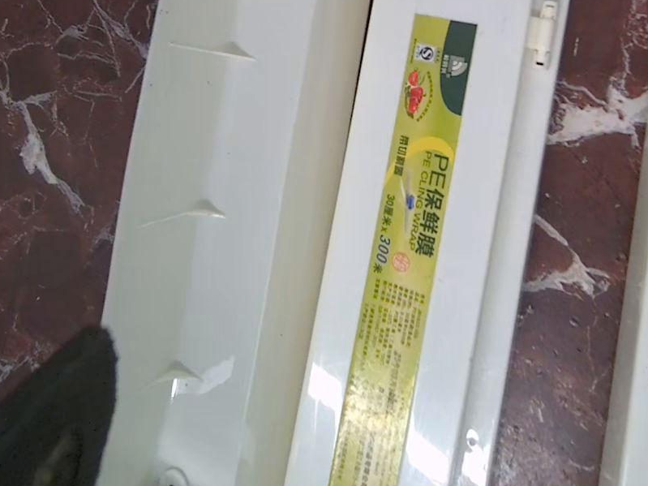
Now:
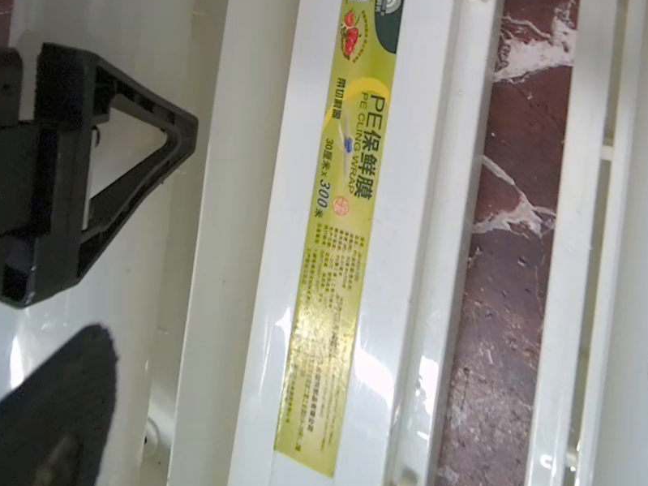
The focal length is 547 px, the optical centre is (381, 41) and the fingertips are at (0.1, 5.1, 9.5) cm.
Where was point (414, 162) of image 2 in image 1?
[478, 222]
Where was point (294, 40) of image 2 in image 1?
[357, 93]
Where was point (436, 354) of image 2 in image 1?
[493, 412]
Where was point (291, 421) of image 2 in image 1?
[343, 478]
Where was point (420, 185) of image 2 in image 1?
[484, 245]
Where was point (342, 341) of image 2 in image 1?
[399, 398]
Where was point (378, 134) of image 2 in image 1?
[441, 193]
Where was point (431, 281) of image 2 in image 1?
[489, 339]
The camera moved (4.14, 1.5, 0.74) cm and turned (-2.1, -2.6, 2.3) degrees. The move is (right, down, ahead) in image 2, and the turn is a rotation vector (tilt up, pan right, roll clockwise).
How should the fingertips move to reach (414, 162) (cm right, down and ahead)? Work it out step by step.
Match in image 1: (478, 222)
Lens distortion: small
Without the rotation = (478, 222) rotated by (2.1, 2.6, -2.3) degrees = (509, 197)
Disparity in x = 509 - 414 = 95 px
Pixels from centre = 509 - 381 = 128 px
Depth = (focal length × move right - pixels from centre × move ahead) / disparity = (547 × 4.14 - 128 × 0.74) / 95 = (2264.58 - 94.72) / 95 = 2169.86 / 95 = 22.8 cm
Right of the camera ≈ 1.4 cm
Down from the camera ≈ 4.7 cm
Offset = (right, down, depth) - fingertips = (1.4, 4.7, 22.8) - (0.1, 5.1, 9.5) = (1.3, -0.4, 13.3) cm
Is that point where the fingertips would close? no
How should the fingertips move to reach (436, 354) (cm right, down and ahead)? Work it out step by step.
Match in image 1: (493, 412)
Lens distortion: small
Without the rotation = (493, 412) rotated by (2.1, 2.6, -2.3) degrees = (530, 382)
Disparity in x = 530 - 436 = 94 px
Pixels from centre = 530 - 381 = 149 px
Depth = (focal length × move right - pixels from centre × move ahead) / disparity = (547 × 4.14 - 149 × 0.74) / 94 = (2264.58 - 110.26) / 94 = 2154.32 / 94 = 22.9 cm
Right of the camera ≈ 2.3 cm
Down from the camera ≈ 12.2 cm
Offset = (right, down, depth) - fingertips = (2.3, 12.2, 22.9) - (0.1, 5.1, 9.5) = (2.2, 7.1, 13.4) cm
Is that point where the fingertips would close? no
